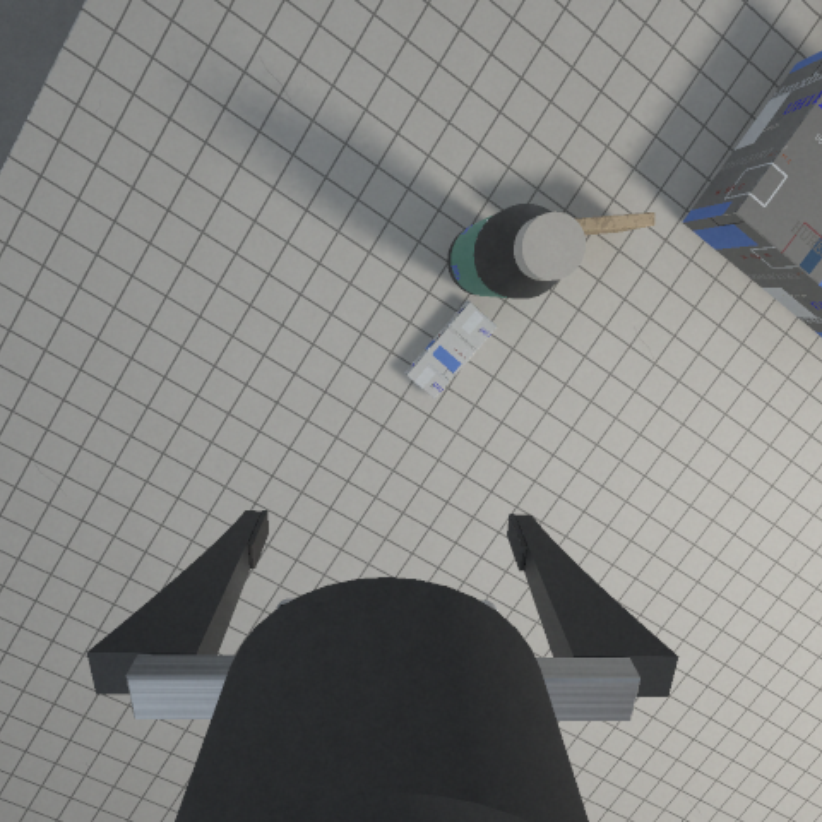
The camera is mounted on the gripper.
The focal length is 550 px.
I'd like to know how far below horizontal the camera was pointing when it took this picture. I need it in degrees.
76
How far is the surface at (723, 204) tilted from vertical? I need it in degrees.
0
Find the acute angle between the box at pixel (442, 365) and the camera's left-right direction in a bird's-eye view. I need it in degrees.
49
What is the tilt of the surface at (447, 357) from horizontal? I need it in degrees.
0
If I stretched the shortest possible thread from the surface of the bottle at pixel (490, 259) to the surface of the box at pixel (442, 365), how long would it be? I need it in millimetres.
5
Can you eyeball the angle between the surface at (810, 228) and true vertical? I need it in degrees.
90
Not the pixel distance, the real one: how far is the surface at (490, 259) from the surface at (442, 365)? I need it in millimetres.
117
